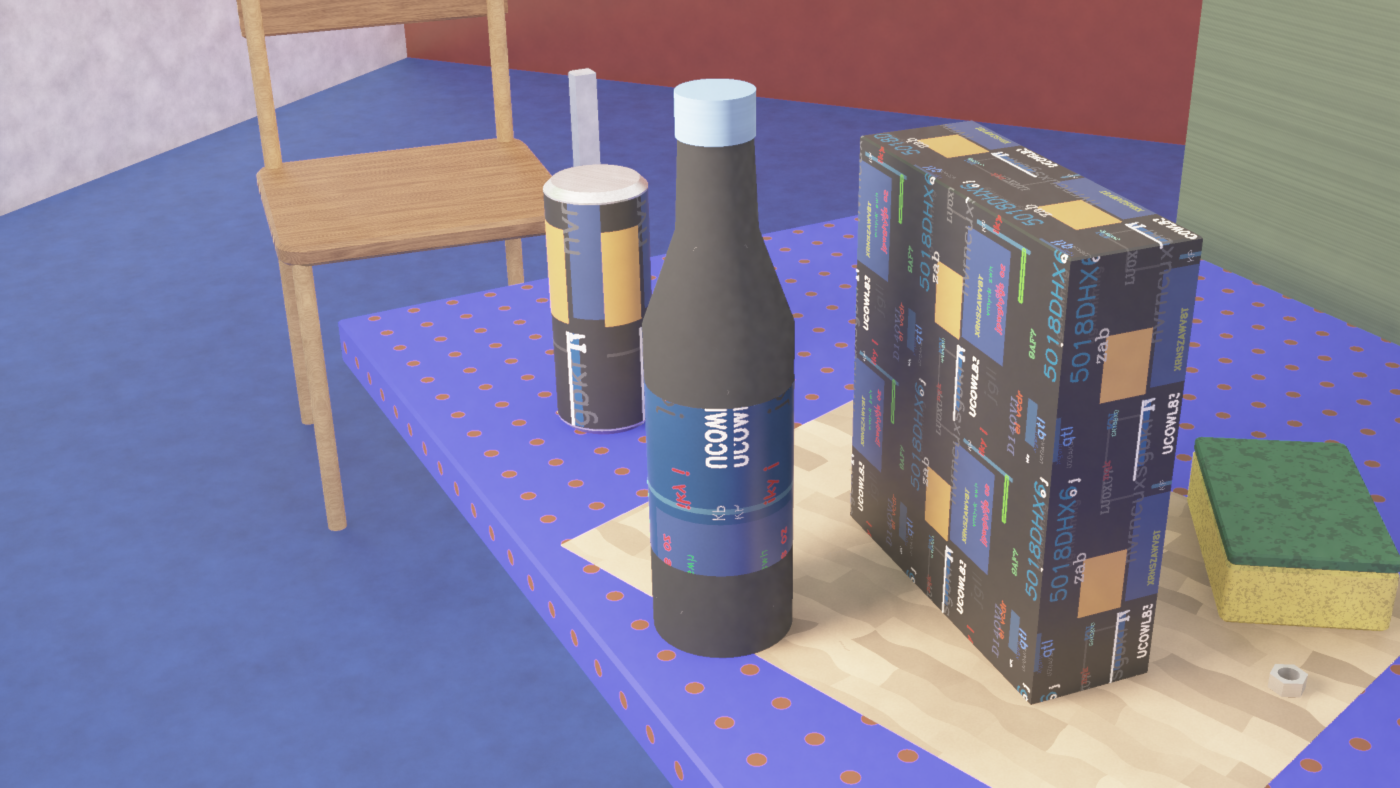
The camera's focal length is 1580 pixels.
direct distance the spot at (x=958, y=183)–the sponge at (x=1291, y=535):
21 cm
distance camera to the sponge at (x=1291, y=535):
67 cm
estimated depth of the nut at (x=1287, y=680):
62 cm
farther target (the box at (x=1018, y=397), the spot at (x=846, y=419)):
the spot at (x=846, y=419)
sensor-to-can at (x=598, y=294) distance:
80 cm
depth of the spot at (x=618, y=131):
428 cm
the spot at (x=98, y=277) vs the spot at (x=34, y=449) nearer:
the spot at (x=34, y=449)
